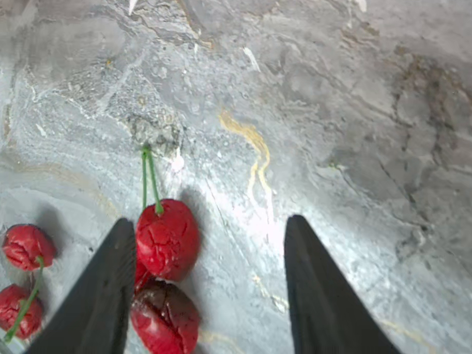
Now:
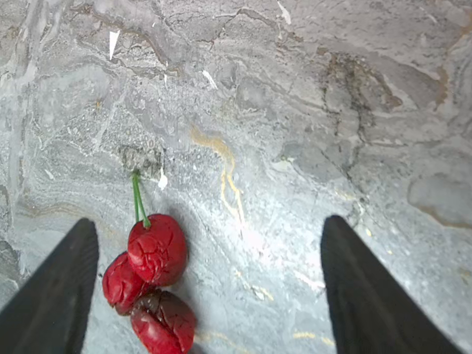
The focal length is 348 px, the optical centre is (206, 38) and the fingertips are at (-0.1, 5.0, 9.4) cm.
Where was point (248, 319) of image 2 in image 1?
[262, 328]
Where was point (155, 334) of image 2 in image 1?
[157, 331]
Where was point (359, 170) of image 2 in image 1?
[426, 194]
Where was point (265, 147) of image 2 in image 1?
[311, 147]
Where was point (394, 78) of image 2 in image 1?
out of view
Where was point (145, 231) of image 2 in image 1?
[156, 218]
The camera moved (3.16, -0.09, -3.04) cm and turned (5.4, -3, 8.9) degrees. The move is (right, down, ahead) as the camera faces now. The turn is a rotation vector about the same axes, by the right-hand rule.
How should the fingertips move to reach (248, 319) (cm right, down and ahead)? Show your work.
In image 1: (262, 328)
Lens distortion: small
Without the rotation = (262, 328) rotated by (-5.4, 3, -8.9) degrees = (338, 378)
Parallax in x = 338 - 248 = 90 px
Pixels from centre = 338 - 206 = 132 px
Depth = (focal length * move right - pixels from centre * move ahead) / parallax = (348 * 3.16 - 132 * (-3.04)) / 90 = (1099.68 - (-401.28)) / 90 = 1500.96 / 90 = 16.7 cm
Right of the camera: about 2.0 cm
Down from the camera: about 12.7 cm
Offset = (right, down, depth) - fingertips = (2.0, 12.7, 16.7) - (-0.1, 5.0, 9.4) = (2.1, 7.7, 7.3) cm
Would the fingertips close on that exact spot? no
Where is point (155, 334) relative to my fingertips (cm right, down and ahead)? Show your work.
In image 1: (157, 331)
Lens distortion: small
Without the rotation = (157, 331) rotated by (-5.4, 3, -8.9) degrees = (224, 394)
Parallax in x = 224 - 155 = 69 px
Pixels from centre = 224 - 206 = 18 px
Depth = (focal length * move right - pixels from centre * move ahead) / parallax = (348 * 3.16 - 18 * (-3.04)) / 69 = (1099.68 - (-54.72)) / 69 = 1154.4 / 69 = 16.7 cm
Right of the camera: about -2.4 cm
Down from the camera: about 13.3 cm
Offset = (right, down, depth) - fingertips = (-2.4, 13.3, 16.7) - (-0.1, 5.0, 9.4) = (-2.3, 8.3, 7.3) cm
Would the fingertips close on that exact spot? no
